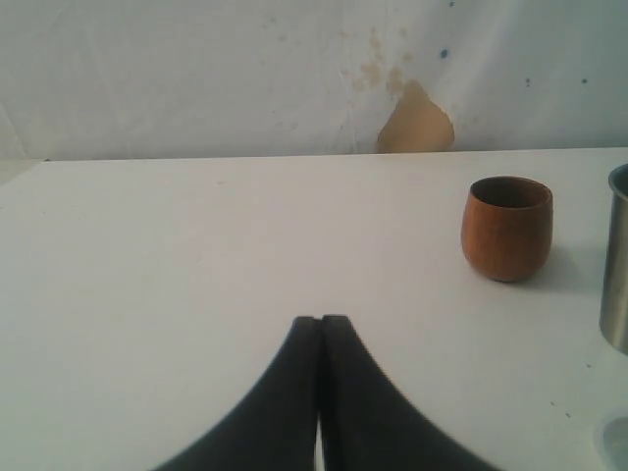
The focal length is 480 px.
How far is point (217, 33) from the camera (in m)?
0.677
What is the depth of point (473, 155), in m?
0.681
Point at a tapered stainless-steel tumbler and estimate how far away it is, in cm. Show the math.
Pixel: (613, 313)
Opposite edges: (613, 171), (613, 345)
Size in pixels = 345 - 171 = 174 px
Actual size ≈ 12.6 cm
Depth = focal length · actual size / size in pixels = 480 · 12.6 / 174 = 34.8 cm
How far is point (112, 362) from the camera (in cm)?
37.4
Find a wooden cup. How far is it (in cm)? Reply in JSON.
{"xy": [506, 221], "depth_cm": 38.5}
